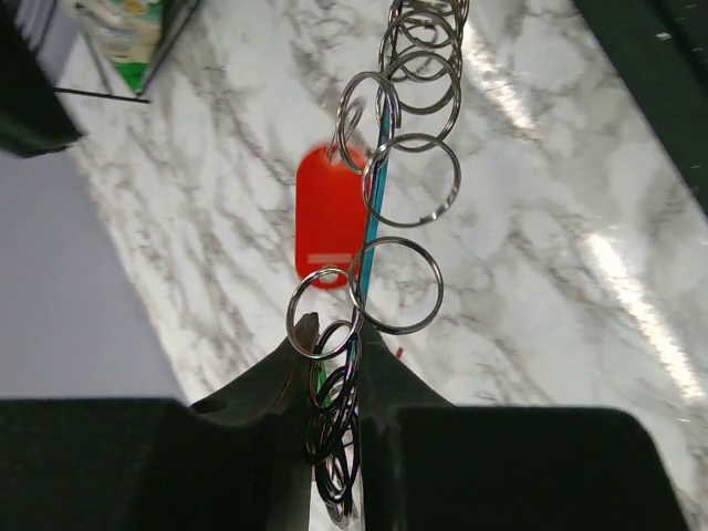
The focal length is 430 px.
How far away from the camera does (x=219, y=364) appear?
2.074ft

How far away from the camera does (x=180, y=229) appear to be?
612 millimetres

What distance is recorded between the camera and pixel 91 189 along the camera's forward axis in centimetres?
73.6

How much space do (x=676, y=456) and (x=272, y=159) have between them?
454 mm

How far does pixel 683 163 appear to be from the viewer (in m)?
0.283

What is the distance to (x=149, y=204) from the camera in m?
0.642

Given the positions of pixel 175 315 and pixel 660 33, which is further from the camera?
pixel 175 315

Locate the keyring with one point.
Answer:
[398, 183]

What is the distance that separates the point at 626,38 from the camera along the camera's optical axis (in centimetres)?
28.4

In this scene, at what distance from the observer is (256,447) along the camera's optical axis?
0.052 m

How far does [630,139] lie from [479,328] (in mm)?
186

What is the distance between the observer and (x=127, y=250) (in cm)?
71.2

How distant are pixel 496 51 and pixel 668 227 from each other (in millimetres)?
178

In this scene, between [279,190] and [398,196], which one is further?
[279,190]

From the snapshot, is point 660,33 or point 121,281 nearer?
point 660,33

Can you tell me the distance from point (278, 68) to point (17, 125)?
393 millimetres

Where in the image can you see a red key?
(329,216)

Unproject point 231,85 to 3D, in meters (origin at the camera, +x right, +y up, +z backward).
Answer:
(-0.143, 0.211, -0.492)

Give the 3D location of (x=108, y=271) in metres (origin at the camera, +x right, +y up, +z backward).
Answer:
(-0.415, -0.001, -0.720)
